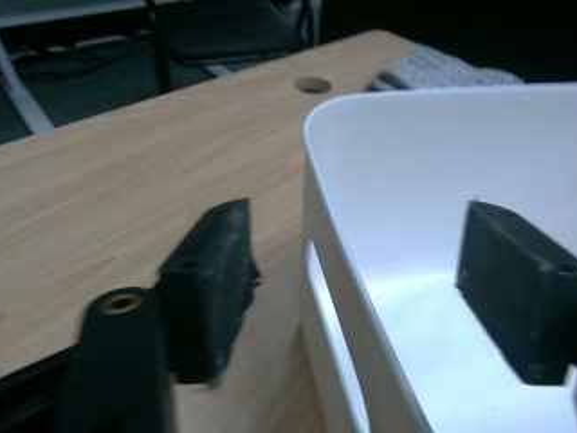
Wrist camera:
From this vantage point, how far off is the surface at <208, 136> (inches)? 17in
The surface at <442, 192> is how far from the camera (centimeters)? 24cm
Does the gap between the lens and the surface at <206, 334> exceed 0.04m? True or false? True
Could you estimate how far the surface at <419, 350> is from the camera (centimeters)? 24cm
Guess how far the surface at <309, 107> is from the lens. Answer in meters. 0.47m
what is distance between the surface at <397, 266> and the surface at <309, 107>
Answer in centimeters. 27cm
